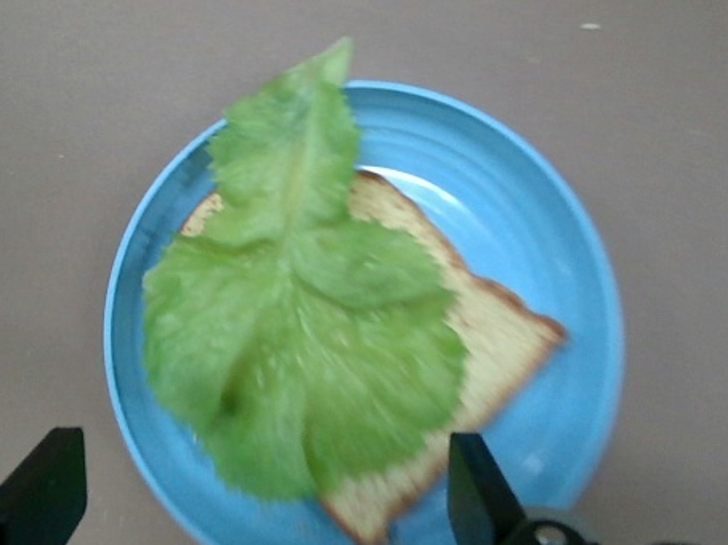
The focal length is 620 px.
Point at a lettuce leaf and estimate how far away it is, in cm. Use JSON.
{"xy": [300, 347], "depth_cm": 23.2}
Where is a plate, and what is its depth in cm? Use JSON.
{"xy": [513, 218], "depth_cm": 24.7}
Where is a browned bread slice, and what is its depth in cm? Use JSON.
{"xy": [510, 339], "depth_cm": 23.6}
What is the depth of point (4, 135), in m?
0.297
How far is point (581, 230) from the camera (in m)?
0.235
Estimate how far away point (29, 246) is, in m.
0.289
